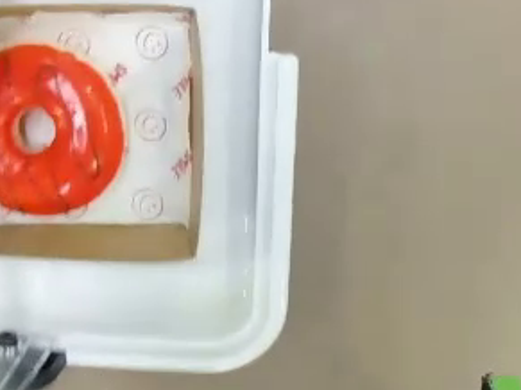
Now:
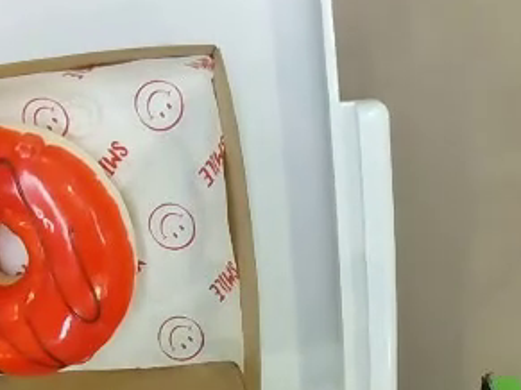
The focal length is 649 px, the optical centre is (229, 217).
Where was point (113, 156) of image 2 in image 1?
[117, 73]
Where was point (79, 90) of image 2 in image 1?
[99, 27]
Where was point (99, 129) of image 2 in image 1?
[109, 54]
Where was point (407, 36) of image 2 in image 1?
[324, 14]
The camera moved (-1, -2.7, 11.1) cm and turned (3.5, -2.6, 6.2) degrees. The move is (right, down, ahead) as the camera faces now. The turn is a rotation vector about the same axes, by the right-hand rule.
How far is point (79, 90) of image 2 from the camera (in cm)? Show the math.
Match in image 1: (99, 27)
Lens distortion: too large to triangulate
Estimated depth ≈ 20.6 cm
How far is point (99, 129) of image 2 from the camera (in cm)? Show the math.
Match in image 1: (109, 54)
Lens distortion: too large to triangulate
Estimated depth ≈ 20.9 cm
